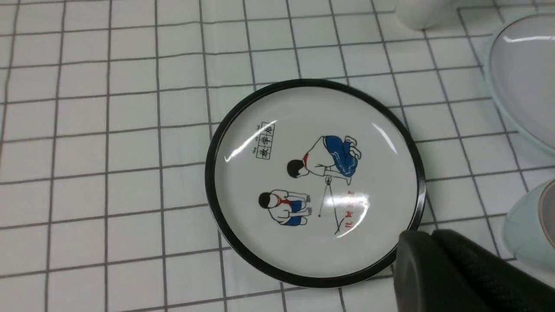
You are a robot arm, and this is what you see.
<question>Taking 10 cm as the threshold, is the cartoon plate at <242, 208> beyond it from the camera? Write 1 for yes and 0 for no.</question>
<answer>1</answer>
<question>Taking 50 cm as the threshold, is pixel <65, 254> beyond it from the camera? Write 1 for yes and 0 for no.</question>
<answer>0</answer>
<question>Taking 100 cm as the threshold, is pixel <326, 63> beyond it from the camera? Write 1 for yes and 0 for no.</question>
<answer>0</answer>
<question>Taking 13 cm as the threshold, is pixel <232, 289> beyond it from the camera? Write 1 for yes and 0 for no.</question>
<answer>1</answer>
